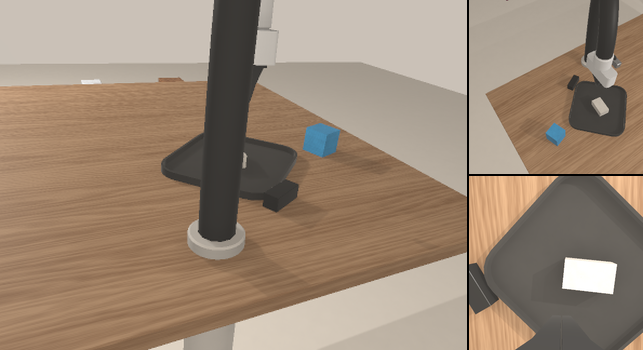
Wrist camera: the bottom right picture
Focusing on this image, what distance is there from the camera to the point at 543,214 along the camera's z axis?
0.828 ft

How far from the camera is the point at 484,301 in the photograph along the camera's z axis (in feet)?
0.824

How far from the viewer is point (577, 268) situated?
0.229m

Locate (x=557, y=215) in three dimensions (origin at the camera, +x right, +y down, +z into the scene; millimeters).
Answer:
(3, -78, 251)

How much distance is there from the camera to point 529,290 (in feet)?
0.889

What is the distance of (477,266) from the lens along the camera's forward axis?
27.1 centimetres

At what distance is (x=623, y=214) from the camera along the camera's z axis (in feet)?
0.791

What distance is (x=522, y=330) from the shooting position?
285mm

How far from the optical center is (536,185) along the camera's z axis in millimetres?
251

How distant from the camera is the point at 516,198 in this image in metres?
0.256
